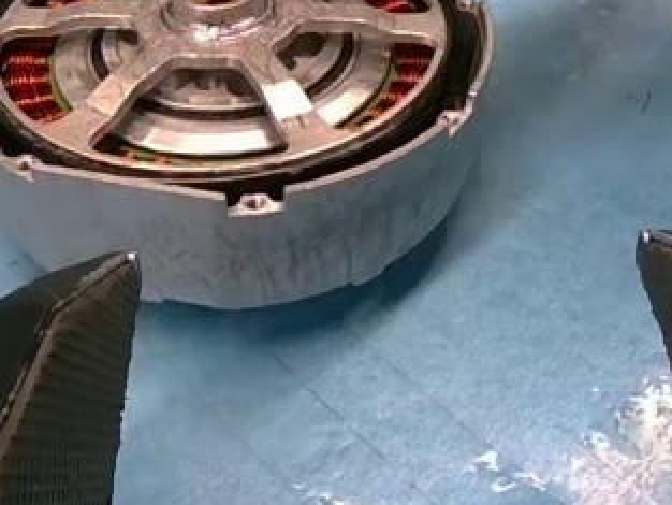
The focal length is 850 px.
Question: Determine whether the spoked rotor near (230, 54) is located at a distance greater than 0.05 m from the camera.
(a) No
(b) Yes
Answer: b

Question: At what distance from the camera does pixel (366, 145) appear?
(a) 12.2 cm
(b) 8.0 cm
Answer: a

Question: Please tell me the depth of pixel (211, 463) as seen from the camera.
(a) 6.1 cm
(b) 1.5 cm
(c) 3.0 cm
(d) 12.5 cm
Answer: d

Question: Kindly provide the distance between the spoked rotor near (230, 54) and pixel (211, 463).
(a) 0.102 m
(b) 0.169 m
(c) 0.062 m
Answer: c

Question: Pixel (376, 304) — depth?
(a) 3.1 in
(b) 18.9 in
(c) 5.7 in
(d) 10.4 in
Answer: c

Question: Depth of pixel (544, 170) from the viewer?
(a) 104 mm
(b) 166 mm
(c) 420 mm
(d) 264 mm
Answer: b

